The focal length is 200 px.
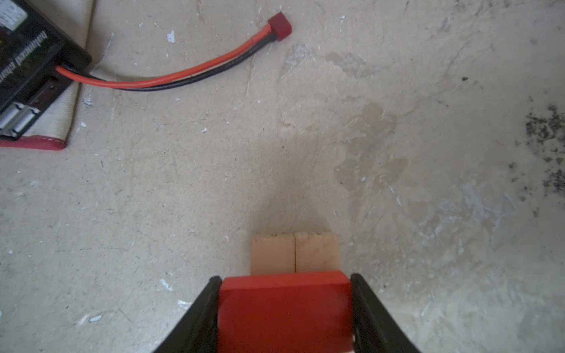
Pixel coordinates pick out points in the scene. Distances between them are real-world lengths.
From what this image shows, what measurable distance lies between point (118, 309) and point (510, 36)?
31.2 cm

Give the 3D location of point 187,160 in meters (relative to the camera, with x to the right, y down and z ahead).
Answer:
(-0.061, -0.009, 0.128)

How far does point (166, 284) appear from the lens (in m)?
0.120

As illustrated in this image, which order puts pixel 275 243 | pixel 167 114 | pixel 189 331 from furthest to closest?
1. pixel 167 114
2. pixel 275 243
3. pixel 189 331

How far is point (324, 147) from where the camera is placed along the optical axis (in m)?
0.131

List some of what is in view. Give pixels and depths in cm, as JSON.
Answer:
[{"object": "red block", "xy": [284, 312], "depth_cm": 8.5}, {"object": "bench", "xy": [214, 183], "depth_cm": 12.7}]

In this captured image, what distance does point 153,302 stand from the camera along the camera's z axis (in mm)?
119

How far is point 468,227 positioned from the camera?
0.419 feet

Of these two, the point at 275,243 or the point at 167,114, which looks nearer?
the point at 275,243

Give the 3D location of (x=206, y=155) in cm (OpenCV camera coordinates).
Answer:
(-4.9, -1.2, 12.9)

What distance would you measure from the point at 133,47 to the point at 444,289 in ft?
0.822

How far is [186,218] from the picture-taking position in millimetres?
125

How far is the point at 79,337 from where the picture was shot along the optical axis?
4.58 inches

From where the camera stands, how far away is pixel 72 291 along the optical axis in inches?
4.68

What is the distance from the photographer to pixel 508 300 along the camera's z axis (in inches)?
4.87

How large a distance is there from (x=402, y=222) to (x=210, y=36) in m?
0.173

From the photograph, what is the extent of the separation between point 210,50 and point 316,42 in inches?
2.90
